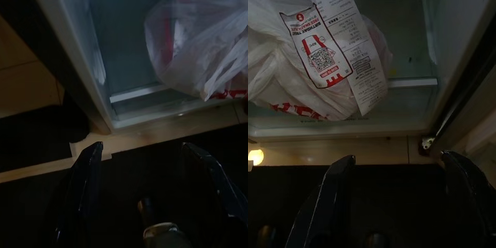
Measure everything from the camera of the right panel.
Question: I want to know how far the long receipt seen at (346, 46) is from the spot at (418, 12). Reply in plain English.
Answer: Between the long receipt seen at (346, 46) and the spot at (418, 12), the distance is 24.1 cm.

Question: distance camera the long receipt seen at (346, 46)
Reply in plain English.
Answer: The long receipt seen at (346, 46) has a depth from the camera of 33.0 cm.

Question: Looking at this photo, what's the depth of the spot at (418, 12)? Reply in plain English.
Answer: The estimated depth of the spot at (418, 12) from the camera is 49.4 cm.

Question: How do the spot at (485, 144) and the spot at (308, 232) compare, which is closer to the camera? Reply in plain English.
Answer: Between the spot at (485, 144) and the spot at (308, 232), the one closer to the camera is the spot at (308, 232).

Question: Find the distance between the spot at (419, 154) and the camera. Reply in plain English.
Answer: The range from the camera to the spot at (419, 154) is 71.6 cm.

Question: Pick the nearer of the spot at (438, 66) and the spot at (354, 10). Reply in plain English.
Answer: From the camera's viewpoint, the closer of the spot at (438, 66) and the spot at (354, 10) is the spot at (354, 10).

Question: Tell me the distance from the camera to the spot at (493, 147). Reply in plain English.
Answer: The depth of the spot at (493, 147) is 29.8 cm.

